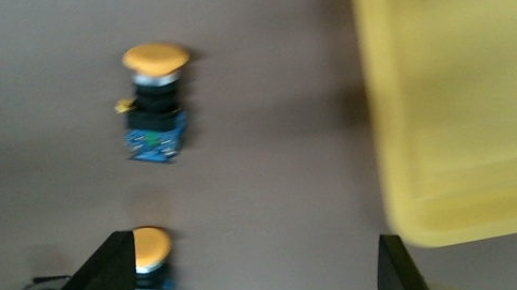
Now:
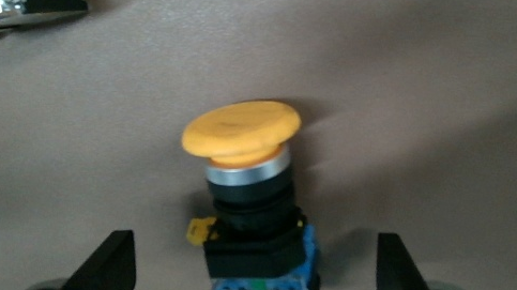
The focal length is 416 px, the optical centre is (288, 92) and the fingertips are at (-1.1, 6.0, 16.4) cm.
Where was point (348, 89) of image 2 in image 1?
[216, 47]
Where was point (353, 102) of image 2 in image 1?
[219, 54]
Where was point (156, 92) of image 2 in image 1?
[108, 29]
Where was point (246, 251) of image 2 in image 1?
[148, 117]
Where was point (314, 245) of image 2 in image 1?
[183, 122]
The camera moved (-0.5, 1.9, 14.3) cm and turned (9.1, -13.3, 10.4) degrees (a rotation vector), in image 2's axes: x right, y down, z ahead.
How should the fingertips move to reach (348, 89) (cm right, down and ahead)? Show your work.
Same point in image 1: (216, 47)
Lens distortion: small
Without the rotation = (216, 47) rotated by (-9.1, 13.3, -10.4) degrees = (312, 118)
Shift in x = 312 - 348 = -36 px
Pixels from centre = 312 - 288 = 24 px
Depth = (focal length * move right - pixels from centre * move ahead) / shift = (416 * (-0.5) - 24 * 14.3) / (-36) = (-208 - 343.2) / (-36) = -551.2 / (-36) = 15.3 cm
Right of the camera = (x - centre x) * depth / focal length = (348 - 288) * 15.3 / 416 = 2.2 cm
Down from the camera = (y - centre y) * depth / focal length = (89 - 92) * 15.3 / 416 = -0.1 cm
Offset = (right, down, depth) - fingertips = (2.2, -0.1, 15.3) - (-1.1, 6.0, 16.4) = (3.3, -6.1, -1.1) cm
Between the fingers? no
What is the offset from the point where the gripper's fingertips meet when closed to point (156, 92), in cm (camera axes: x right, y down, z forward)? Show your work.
Same point in image 1: (108, 29)
Lens distortion: small
Without the rotation = (108, 29) rotated by (-9.1, 13.3, -10.4) degrees = (212, 120)
Shift in x = 212 - 156 = 56 px
Pixels from centre = 212 - 288 = -76 px
Depth = (focal length * move right - pixels from centre * move ahead) / shift = (416 * (-0.5) - (-76) * 14.3) / 56 = (-208 - (-1086.8)) / 56 = 878.8 / 56 = 15.7 cm
Right of the camera = (x - centre x) * depth / focal length = (156 - 288) * 15.7 / 416 = -5.0 cm
Down from the camera = (y - centre y) * depth / focal length = (92 - 92) * 15.7 / 416 = 0.0 cm
Offset = (right, down, depth) - fingertips = (-5.0, 0.0, 15.7) - (-1.1, 6.0, 16.4) = (-3.9, -6.0, -0.7) cm
Between the fingers? no
